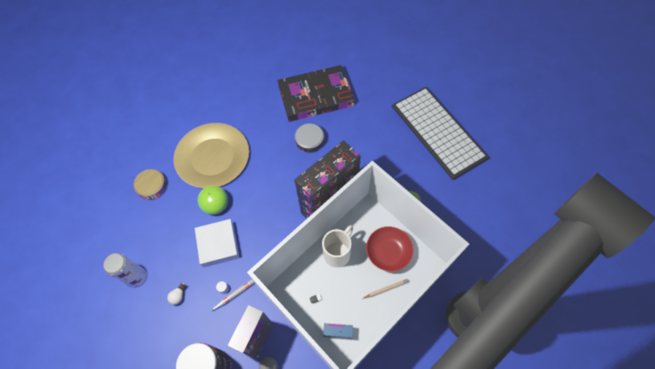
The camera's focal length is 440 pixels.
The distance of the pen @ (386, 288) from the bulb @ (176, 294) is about 52.3 cm.
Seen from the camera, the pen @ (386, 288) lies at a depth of 111.0 cm.
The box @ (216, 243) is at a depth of 114.8 cm.
